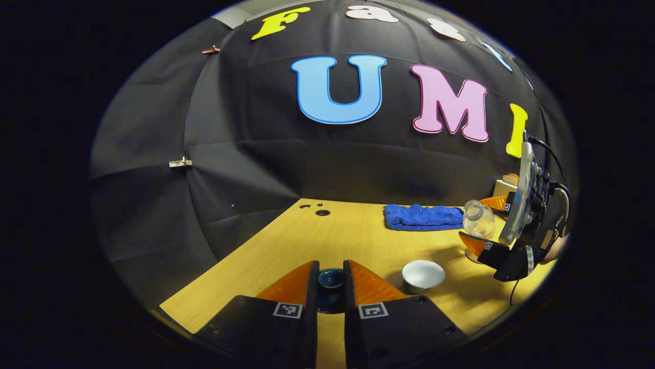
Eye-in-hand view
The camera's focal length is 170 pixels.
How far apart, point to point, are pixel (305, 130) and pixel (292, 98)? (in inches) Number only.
6.0
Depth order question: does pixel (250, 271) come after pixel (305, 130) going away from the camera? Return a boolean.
False
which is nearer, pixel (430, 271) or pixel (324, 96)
pixel (430, 271)
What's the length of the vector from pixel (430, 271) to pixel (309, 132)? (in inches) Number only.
23.3
